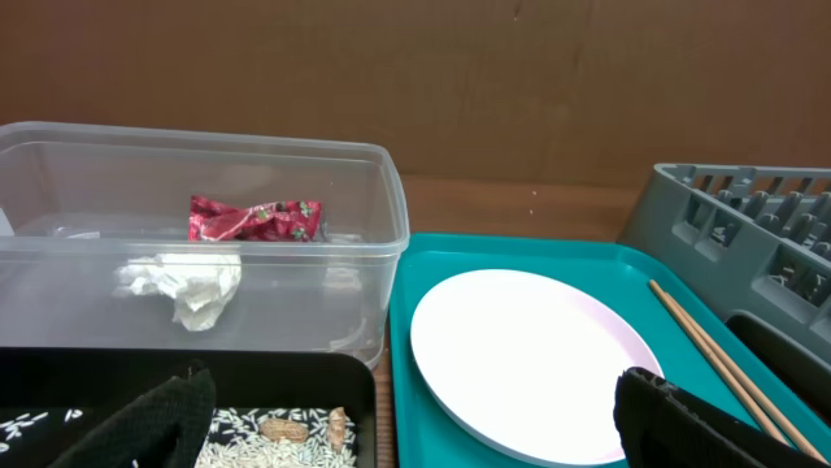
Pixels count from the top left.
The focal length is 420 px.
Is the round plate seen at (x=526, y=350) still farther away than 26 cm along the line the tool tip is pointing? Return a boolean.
False
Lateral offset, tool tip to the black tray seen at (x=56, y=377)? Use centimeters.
Left: 20.5 cm.
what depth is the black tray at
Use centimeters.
~23.9 cm.
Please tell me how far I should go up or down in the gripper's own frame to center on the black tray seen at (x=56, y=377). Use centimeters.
Down: 10.6 cm.
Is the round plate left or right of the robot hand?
Right.
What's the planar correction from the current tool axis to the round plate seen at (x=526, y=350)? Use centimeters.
Right: 8.7 cm, then down: 15.5 cm.
